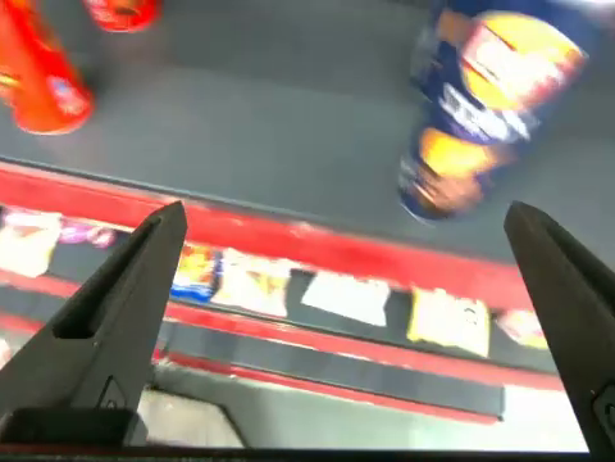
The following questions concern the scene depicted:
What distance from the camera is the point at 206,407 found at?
1.054 metres

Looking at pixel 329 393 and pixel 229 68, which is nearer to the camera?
pixel 229 68

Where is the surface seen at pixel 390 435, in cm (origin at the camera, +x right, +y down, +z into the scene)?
(22.8, 56.4, 114.8)

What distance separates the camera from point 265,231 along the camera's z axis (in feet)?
1.143

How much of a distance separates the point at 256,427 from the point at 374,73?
1039mm

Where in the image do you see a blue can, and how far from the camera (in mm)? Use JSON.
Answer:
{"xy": [481, 109], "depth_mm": 206}

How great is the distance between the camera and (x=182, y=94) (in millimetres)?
401

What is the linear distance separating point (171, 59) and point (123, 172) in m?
0.138

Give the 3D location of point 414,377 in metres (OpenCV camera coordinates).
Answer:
(0.278, 0.381, 1.083)

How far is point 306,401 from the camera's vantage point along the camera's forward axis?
119.7cm

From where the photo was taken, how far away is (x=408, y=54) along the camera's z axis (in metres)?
0.427

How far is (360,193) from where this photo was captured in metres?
0.350

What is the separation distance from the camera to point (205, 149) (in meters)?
0.372

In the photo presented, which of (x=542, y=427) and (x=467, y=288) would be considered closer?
(x=467, y=288)

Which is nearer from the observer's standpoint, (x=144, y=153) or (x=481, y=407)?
(x=144, y=153)

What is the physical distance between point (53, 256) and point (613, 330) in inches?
34.74

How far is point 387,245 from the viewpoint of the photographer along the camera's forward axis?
0.331m

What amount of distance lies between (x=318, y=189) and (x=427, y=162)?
0.341 feet
